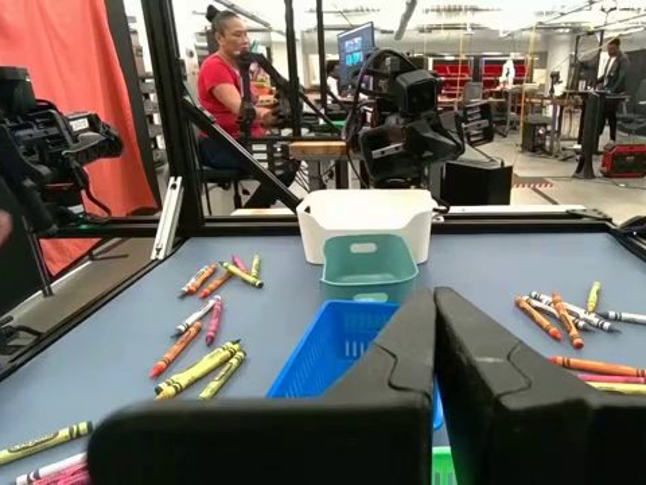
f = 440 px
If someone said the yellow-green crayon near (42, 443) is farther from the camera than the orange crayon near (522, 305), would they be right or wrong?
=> Wrong.
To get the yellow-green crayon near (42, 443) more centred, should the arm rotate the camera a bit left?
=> Yes.
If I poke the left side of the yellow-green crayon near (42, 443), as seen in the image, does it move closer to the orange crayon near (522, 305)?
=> Yes.
